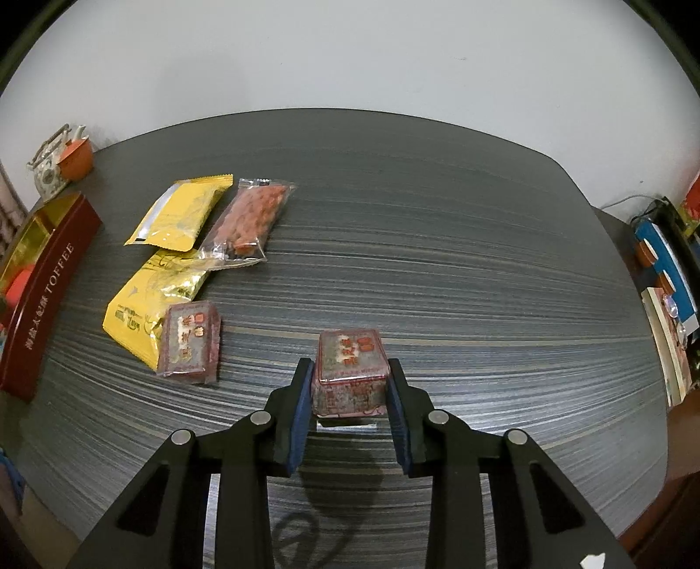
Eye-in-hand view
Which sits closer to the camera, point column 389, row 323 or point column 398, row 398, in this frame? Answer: The nearer one is point column 398, row 398.
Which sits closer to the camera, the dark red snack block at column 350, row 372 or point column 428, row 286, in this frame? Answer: The nearer one is the dark red snack block at column 350, row 372.
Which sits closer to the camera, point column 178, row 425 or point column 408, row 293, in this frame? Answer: The nearer one is point column 178, row 425.
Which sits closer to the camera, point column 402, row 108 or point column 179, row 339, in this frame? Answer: The nearer one is point column 179, row 339.
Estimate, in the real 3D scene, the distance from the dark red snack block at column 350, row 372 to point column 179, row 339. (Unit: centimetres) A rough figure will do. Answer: Straight line: 10cm.
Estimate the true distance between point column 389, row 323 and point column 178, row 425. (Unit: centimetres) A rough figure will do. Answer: The distance is about 15cm.
